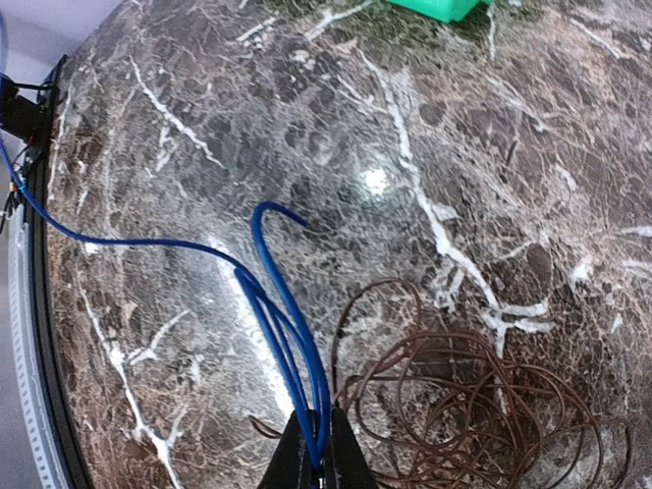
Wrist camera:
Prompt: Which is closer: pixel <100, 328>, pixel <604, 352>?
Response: pixel <604, 352>

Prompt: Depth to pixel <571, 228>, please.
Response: 13.6 cm

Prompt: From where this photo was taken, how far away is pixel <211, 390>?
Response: 18.8 cm

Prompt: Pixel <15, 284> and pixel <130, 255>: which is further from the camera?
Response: pixel <15, 284>

